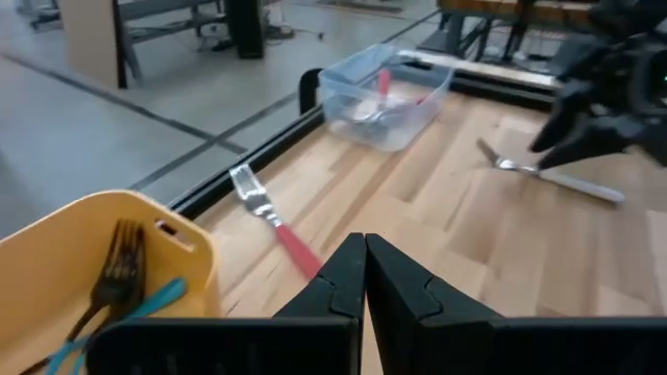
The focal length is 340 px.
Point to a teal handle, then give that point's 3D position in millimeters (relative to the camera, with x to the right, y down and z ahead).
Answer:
(161, 298), at (-138, 86, 266)

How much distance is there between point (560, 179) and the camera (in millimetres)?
401

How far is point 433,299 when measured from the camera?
6.4cm

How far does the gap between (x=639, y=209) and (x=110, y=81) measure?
340.5cm

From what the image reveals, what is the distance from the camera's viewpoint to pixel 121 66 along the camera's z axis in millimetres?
2717

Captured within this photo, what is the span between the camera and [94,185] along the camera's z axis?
177.9cm

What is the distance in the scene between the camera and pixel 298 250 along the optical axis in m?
0.313

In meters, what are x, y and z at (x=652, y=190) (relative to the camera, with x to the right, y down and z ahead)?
(0.374, 0.000, 0.394)

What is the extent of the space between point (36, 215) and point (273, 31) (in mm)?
3086

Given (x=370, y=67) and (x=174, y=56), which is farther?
(x=174, y=56)

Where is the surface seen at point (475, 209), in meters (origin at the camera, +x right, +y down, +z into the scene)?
(0.152, 0.021, 0.366)

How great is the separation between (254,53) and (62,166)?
6.837ft

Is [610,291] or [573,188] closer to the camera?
[610,291]

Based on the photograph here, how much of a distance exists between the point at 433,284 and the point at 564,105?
1.352ft

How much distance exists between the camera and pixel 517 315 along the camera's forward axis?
0.881 ft

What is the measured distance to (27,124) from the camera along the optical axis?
89.77 inches

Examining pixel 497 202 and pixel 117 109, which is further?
pixel 117 109

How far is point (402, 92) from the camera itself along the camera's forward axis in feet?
1.944
